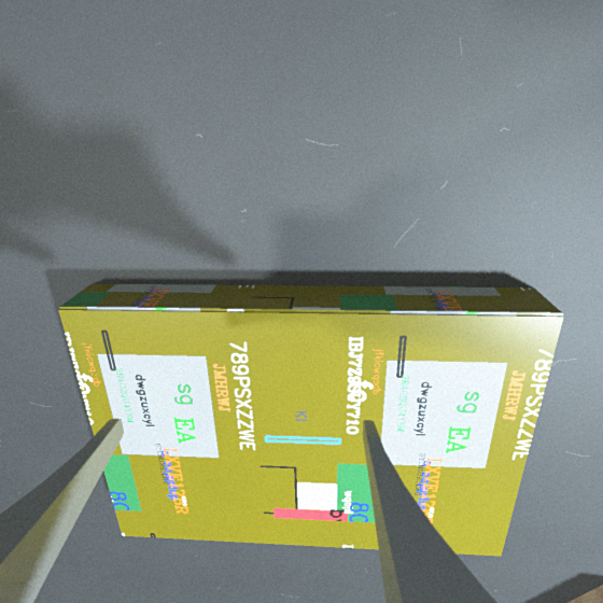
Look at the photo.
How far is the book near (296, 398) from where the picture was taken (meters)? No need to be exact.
0.18 m
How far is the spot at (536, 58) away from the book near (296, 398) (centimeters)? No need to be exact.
15 cm
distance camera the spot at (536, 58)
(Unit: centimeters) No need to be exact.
14 cm
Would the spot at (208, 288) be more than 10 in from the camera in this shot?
No
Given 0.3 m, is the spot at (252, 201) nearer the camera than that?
Yes
